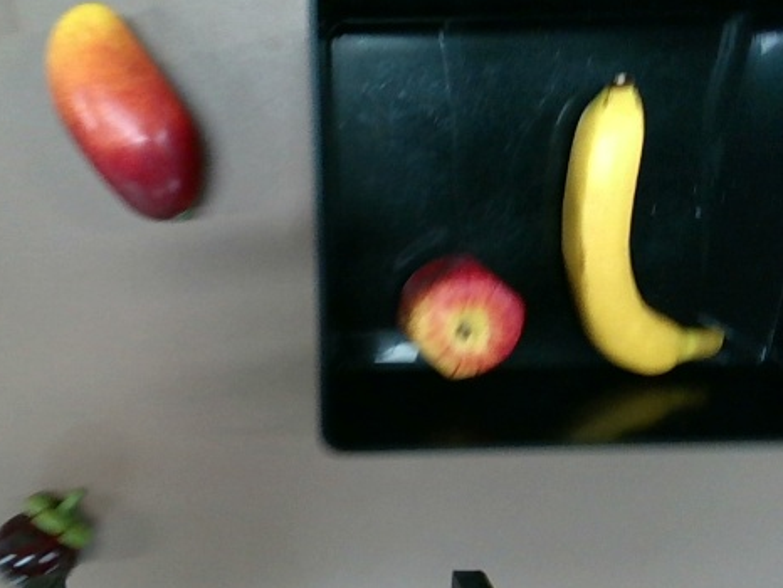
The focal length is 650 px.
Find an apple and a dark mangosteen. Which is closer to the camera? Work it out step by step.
Apple: pixel (462, 315), depth ≈ 37.6 cm
Dark mangosteen: pixel (37, 541), depth ≈ 45.3 cm
Comparison: 37.6 < 45.3
Answer: apple
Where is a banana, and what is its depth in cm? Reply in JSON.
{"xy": [609, 236], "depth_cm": 38.5}
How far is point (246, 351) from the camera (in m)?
0.454
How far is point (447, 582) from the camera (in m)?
0.523
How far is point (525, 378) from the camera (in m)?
0.443
